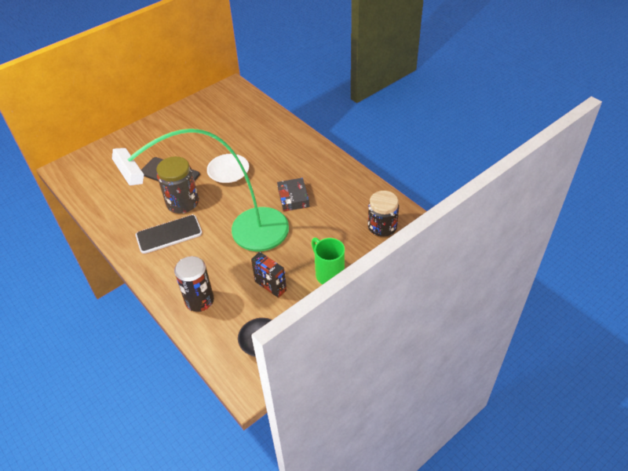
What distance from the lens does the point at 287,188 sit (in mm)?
1573

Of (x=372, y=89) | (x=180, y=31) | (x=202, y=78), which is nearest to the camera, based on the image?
(x=180, y=31)

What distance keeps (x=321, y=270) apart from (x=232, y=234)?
0.263 m

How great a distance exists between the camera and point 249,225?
1505 millimetres

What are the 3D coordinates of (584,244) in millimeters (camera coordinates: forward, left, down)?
(2231, -979, 33)

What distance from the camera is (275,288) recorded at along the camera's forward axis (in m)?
1.359

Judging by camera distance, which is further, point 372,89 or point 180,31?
point 372,89

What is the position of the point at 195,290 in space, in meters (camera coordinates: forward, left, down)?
(1.299, 0.249, 0.115)

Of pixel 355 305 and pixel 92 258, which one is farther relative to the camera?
pixel 92 258

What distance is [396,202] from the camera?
1.433 m

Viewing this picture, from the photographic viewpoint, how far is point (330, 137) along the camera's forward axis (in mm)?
2678

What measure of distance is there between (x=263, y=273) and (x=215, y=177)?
1.323 feet

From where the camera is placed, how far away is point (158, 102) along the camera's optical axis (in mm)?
1839

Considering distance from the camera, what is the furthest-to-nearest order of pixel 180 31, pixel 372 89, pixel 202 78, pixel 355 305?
pixel 372 89 > pixel 202 78 > pixel 180 31 > pixel 355 305

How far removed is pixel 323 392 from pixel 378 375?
0.157 meters

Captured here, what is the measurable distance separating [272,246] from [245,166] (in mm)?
296

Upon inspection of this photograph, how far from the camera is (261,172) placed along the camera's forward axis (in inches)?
65.26

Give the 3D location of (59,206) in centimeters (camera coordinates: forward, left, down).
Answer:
(181.8, 75.1, -8.5)

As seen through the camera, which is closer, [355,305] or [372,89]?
[355,305]

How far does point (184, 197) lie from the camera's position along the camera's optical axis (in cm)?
152.2

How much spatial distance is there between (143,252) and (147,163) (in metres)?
0.319

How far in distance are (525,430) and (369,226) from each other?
0.809m

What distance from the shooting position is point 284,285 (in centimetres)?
137.1
